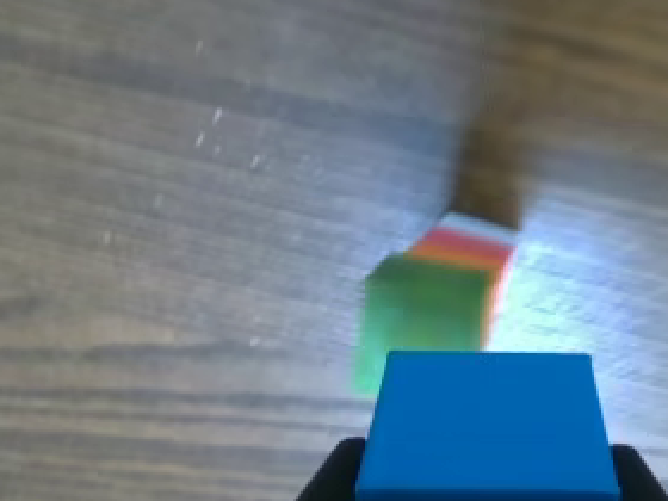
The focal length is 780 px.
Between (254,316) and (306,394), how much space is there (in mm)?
34

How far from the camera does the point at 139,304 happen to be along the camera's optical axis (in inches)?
11.80

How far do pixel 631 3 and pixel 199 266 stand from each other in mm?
172

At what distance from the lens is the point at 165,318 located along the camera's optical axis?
0.298 meters

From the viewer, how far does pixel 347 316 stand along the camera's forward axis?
0.916 feet

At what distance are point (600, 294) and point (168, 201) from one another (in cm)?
15.4

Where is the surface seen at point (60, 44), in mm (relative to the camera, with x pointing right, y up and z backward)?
(-92, 71, -288)

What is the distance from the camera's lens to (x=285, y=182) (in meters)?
0.276

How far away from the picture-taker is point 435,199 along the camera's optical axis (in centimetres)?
26.2

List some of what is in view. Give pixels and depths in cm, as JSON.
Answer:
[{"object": "blue cube", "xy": [490, 468], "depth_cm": 7.8}]

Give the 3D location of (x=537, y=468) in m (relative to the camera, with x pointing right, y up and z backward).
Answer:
(0.021, -0.022, -0.077)

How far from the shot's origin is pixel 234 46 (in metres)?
0.271

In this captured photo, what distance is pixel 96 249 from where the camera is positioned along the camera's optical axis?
0.300 metres

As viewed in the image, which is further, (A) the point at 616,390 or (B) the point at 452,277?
(A) the point at 616,390

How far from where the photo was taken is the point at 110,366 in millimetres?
308

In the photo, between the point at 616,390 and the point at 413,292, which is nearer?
the point at 413,292

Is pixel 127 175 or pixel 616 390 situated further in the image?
pixel 127 175

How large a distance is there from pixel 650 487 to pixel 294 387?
0.219m
